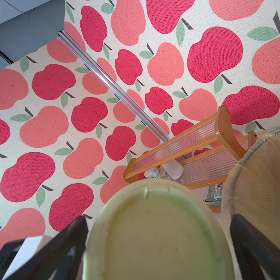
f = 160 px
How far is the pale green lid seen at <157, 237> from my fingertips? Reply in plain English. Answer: 0.7 centimetres from the fingertips.
